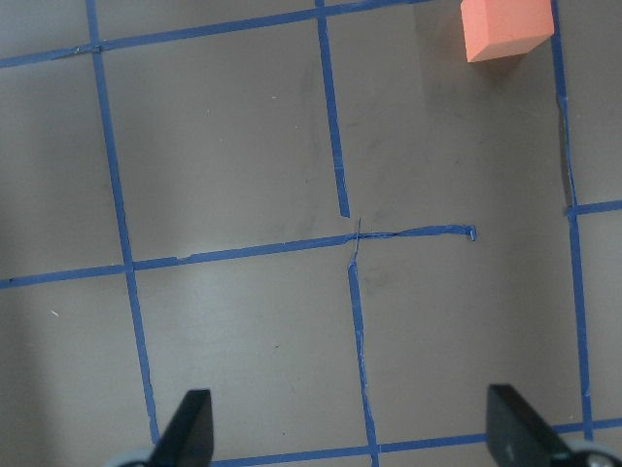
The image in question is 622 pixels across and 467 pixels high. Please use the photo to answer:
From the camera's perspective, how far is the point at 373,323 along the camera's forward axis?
0.498 metres

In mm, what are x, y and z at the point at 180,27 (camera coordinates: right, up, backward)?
(-139, 219, -475)

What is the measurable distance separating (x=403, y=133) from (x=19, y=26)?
0.427 metres

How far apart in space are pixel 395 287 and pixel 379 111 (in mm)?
189

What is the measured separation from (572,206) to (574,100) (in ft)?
0.362

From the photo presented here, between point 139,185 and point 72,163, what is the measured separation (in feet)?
0.255

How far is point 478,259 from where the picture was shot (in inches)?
19.16

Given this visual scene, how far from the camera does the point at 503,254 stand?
48.5 centimetres

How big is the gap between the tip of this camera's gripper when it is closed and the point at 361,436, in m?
0.392

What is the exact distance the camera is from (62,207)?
1.636 ft

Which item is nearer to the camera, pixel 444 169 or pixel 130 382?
pixel 444 169

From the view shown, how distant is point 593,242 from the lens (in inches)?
18.91

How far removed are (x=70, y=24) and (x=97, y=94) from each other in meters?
0.078

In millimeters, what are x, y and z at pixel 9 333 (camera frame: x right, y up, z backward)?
(-348, -112, -515)

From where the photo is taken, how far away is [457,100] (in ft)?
1.549

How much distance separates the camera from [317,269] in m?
0.495

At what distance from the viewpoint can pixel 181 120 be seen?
0.485 m

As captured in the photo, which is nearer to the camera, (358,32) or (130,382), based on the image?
(358,32)

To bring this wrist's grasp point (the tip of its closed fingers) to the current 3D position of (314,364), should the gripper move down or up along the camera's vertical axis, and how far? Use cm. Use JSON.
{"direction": "down", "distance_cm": 8.7}

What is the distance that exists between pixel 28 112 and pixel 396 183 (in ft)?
1.334

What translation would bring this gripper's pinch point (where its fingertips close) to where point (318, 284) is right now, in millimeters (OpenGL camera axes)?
(-6, 4, -336)

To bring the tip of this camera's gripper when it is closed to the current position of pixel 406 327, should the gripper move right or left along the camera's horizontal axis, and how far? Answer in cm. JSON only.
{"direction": "right", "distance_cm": 9.2}

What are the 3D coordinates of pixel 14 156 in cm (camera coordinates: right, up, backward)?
(-32.9, 8.7, -49.5)

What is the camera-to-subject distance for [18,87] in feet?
1.600
